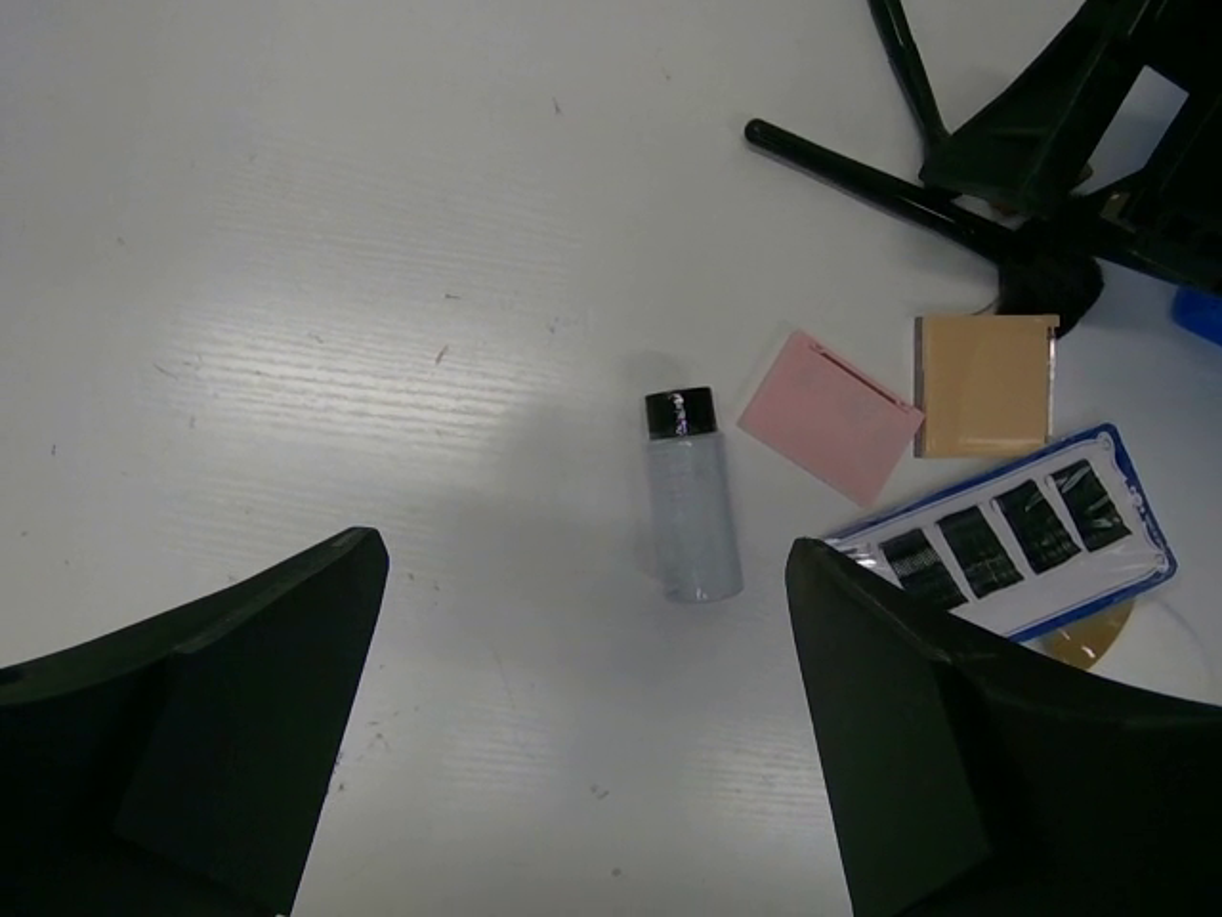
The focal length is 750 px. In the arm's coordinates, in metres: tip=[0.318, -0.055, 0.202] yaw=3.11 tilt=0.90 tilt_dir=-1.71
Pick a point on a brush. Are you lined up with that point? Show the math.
Brush: at (1045, 277)
Where the gripper would land if lowered straight down: (540, 504)
Gap right in the picture ≈ 0.238 m
Gap up in the picture ≈ 0.110 m
Picture right, in the arm's axes = (cos(yaw), sin(yaw)) = (cos(3.11), sin(3.11)) = (-1.000, 0.032)
Picture up, in the arm's axes = (-sin(yaw), cos(yaw)) = (-0.032, -1.000)
Move = gap right × picture right + gap up × picture up = 0.238 × (-1.000, 0.032) + 0.110 × (-0.032, -1.000) = (-0.242, -0.102) m
Goal = tip + move = (0.318, -0.055) + (-0.242, -0.102) = (0.076, -0.157) m
Distance to move = √((-0.242)² + (-0.102)²) = 0.263 m
Lined up (within 0.02 m)? 0.263 ≥ 0.02, so no
